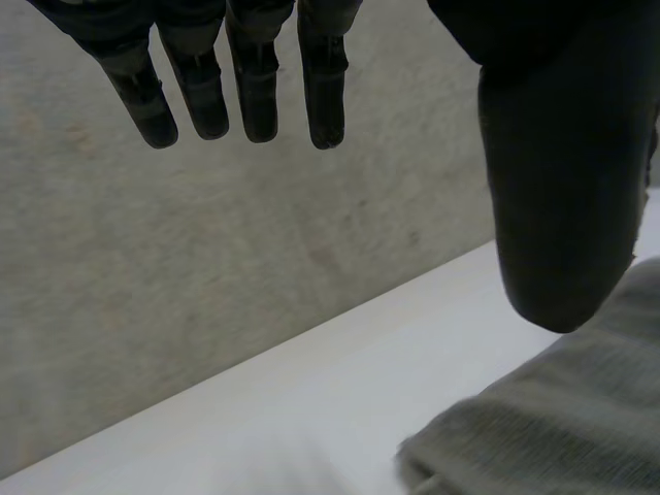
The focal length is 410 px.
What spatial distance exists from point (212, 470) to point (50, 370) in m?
0.355

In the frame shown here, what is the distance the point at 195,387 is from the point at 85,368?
15.9 centimetres

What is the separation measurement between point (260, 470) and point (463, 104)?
2.423 feet

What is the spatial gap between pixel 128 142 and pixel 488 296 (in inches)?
22.08

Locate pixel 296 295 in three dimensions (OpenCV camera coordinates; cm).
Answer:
(-5.9, 7.6, 69.4)

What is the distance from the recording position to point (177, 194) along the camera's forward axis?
62.5 centimetres

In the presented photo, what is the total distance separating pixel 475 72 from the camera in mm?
813

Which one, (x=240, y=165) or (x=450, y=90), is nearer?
(x=240, y=165)

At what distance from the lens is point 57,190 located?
569 millimetres

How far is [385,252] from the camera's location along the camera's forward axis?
29.56 inches

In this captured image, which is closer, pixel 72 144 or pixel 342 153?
pixel 72 144

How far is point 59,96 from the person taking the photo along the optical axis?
565 mm

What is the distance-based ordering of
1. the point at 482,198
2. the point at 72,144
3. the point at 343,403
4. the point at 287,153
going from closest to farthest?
1. the point at 343,403
2. the point at 72,144
3. the point at 287,153
4. the point at 482,198

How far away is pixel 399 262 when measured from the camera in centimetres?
76.1

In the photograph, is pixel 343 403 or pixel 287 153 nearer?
pixel 343 403

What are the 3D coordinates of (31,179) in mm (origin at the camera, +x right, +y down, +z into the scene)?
(-417, -99, 558)

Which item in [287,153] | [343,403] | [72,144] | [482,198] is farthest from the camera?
[482,198]

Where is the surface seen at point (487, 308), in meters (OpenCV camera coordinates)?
(0.196, 0.073, 0.506)

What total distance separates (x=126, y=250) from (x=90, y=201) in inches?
3.34

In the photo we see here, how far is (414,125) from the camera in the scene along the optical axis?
2.511 ft

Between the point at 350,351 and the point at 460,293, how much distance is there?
0.189 metres

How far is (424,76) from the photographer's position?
0.770m

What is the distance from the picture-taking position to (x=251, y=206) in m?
0.665
